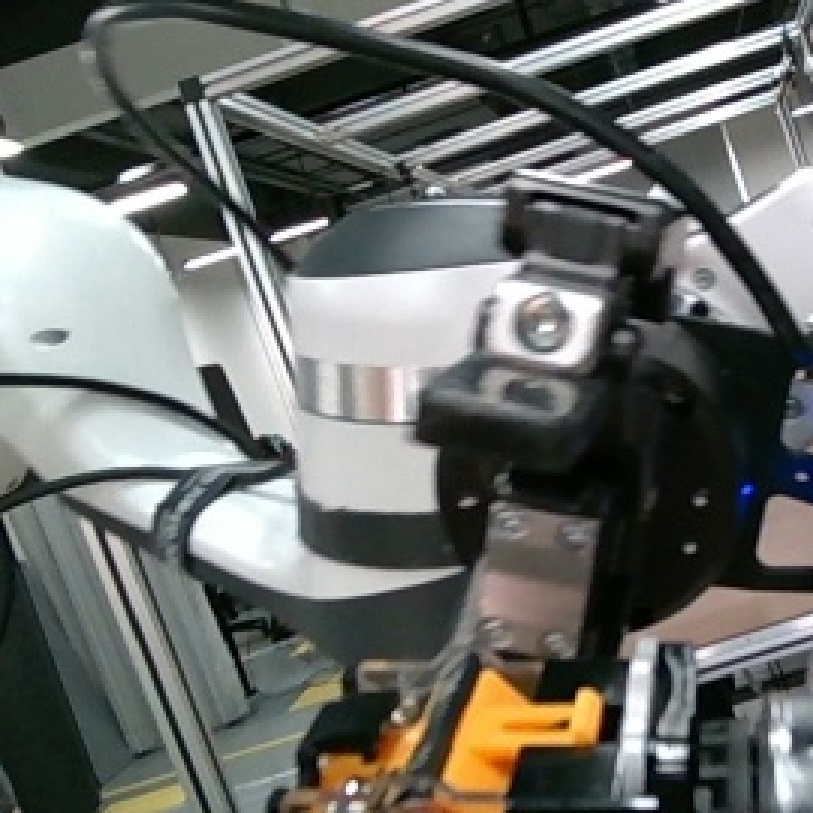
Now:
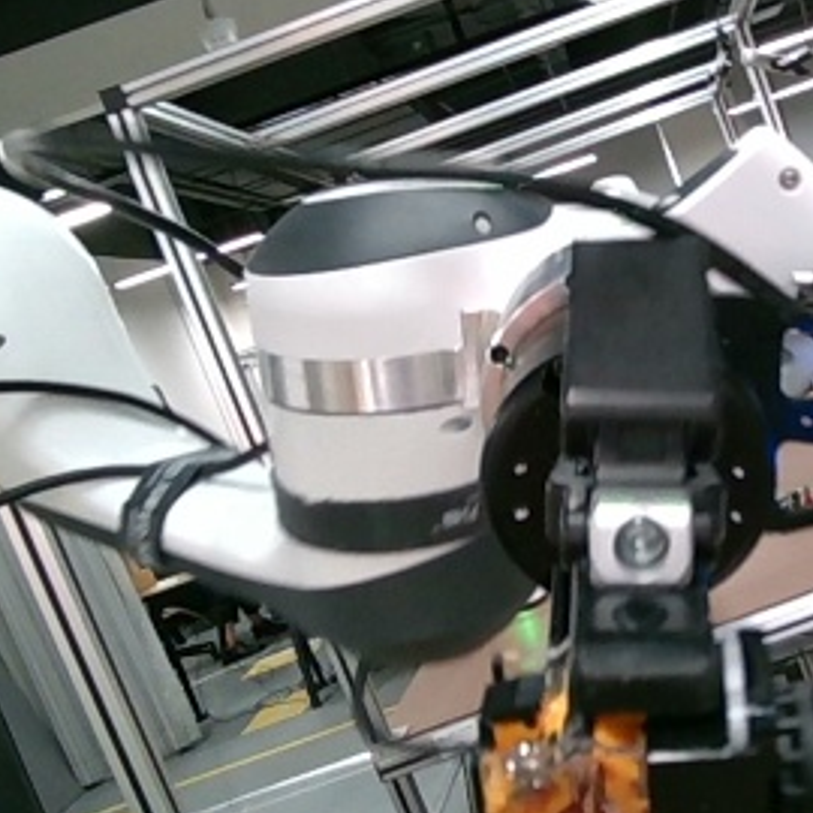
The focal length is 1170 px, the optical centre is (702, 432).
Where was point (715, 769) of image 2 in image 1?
moved
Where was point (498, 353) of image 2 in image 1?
moved
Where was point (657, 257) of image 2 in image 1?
moved
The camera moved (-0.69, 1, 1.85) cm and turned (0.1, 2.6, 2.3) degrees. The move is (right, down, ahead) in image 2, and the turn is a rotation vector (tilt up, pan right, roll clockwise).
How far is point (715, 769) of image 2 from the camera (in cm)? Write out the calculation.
Match in image 1: it moved, so can't triangulate
Estimated depth: about 24.9 cm
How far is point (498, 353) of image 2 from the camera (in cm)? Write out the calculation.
Match in image 1: it moved, so can't triangulate
Estimated depth: about 33.8 cm
